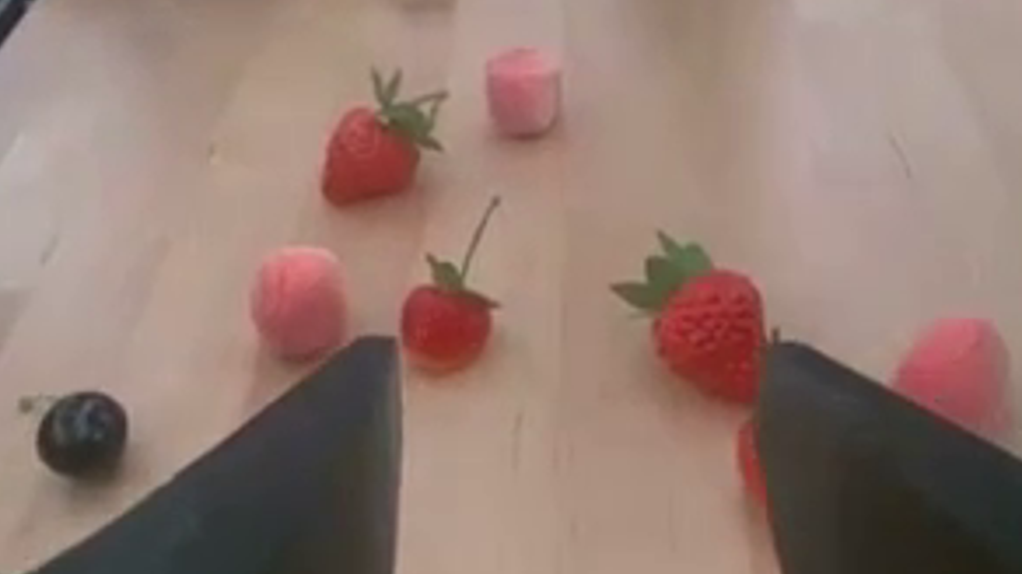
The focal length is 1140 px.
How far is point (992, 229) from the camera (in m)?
0.35
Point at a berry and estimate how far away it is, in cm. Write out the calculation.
Pixel: (383, 138)
Edge pixels: (340, 204), (414, 98)
Size in pixels = √((414 − 340)² + (204 − 98)²) = 129 px
Real size ≈ 4.7 cm
Depth = focal length × real size ÷ size in pixels = 1140 × 4.7 ÷ 129 = 41.5 cm
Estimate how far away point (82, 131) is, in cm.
48.7
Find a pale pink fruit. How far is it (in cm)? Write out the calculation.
Pixel: (523, 68)
Edge pixels: (523, 50), (523, 138)
Size in pixels = 138 − 50 = 88 px
Real size ≈ 3.3 cm
Depth = focal length × real size ÷ size in pixels = 1140 × 3.3 ÷ 88 = 42.8 cm
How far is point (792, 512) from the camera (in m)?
0.10
